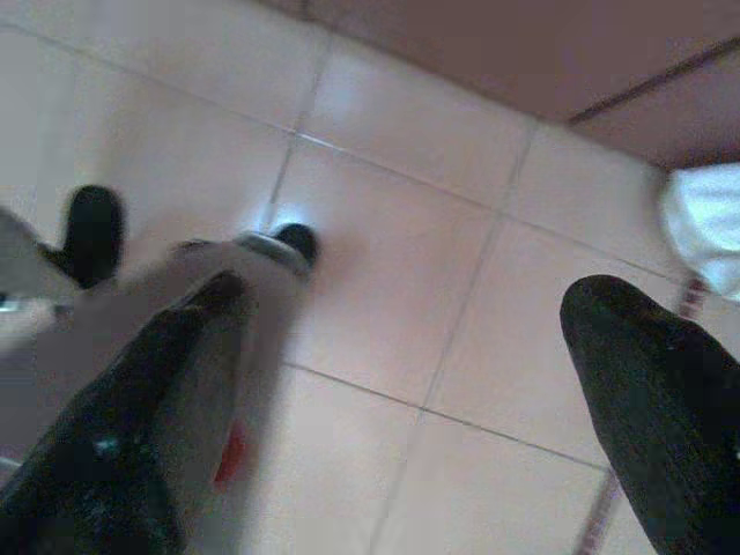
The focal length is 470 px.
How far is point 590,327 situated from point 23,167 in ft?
2.337

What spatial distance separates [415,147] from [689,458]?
22.72 inches

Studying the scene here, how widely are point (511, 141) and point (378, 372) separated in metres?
0.362

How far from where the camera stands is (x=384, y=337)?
0.643 m

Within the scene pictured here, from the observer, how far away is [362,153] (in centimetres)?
60.5

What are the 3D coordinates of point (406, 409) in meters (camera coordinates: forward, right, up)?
(0.659, 0.049, -0.203)

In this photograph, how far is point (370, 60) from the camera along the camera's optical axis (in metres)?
0.592

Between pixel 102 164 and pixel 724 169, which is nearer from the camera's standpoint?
pixel 724 169

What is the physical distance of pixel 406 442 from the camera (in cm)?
66.3

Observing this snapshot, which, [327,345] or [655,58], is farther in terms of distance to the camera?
[327,345]

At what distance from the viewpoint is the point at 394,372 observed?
2.132 feet

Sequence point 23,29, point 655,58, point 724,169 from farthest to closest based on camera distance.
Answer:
point 23,29
point 724,169
point 655,58

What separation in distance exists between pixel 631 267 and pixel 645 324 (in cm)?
65.2

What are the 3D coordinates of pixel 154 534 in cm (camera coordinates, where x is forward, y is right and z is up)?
(6.2, -3.0, -3.6)

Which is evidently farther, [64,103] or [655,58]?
[64,103]

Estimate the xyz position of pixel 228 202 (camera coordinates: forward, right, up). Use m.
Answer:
(0.604, -0.187, 0.084)

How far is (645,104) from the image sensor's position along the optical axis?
0.475 meters

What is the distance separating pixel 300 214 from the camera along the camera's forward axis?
24.17 inches

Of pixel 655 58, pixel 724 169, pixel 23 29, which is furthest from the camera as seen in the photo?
pixel 23 29

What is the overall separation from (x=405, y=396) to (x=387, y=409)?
3.2 centimetres

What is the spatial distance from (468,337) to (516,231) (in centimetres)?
16.0

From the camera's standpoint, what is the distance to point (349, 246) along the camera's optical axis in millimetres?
622

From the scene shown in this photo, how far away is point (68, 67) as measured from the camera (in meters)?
0.578
